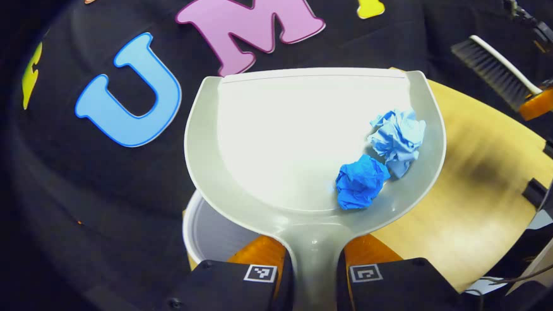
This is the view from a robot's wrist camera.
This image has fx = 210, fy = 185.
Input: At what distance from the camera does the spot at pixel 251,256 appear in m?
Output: 0.096
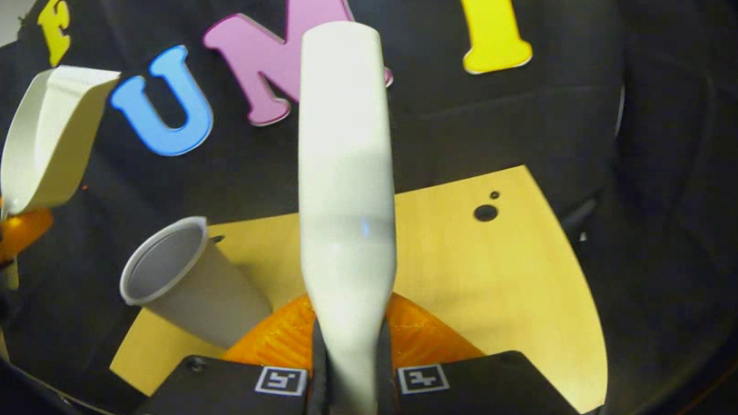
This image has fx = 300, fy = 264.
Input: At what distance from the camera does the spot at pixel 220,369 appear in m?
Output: 0.063
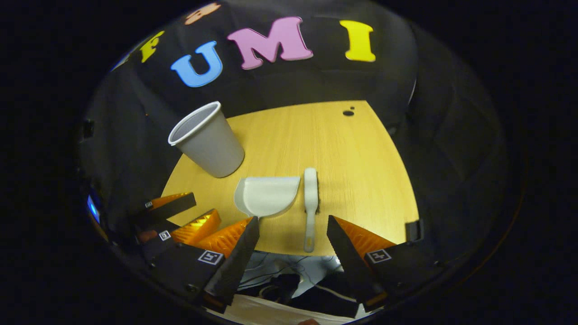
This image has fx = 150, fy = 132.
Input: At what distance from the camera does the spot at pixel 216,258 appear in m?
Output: 0.066
